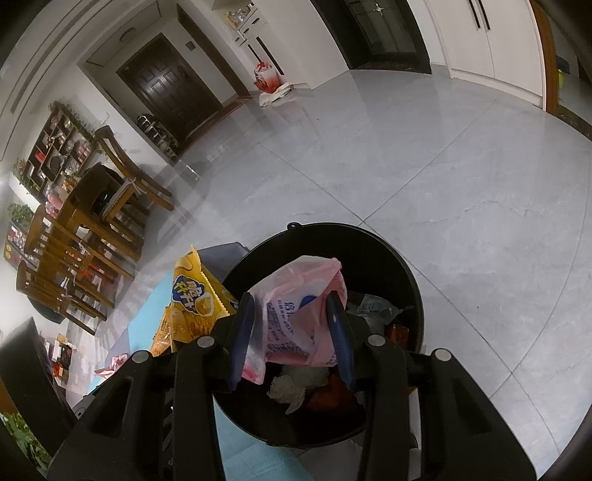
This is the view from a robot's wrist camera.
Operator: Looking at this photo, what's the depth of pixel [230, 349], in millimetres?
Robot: 74
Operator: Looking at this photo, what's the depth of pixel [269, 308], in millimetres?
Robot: 112
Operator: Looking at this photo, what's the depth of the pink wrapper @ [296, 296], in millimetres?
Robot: 114
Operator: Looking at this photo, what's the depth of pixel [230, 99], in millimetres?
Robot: 3553
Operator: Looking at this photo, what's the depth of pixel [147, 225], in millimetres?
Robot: 1819
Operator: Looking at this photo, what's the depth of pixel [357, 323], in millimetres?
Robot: 88
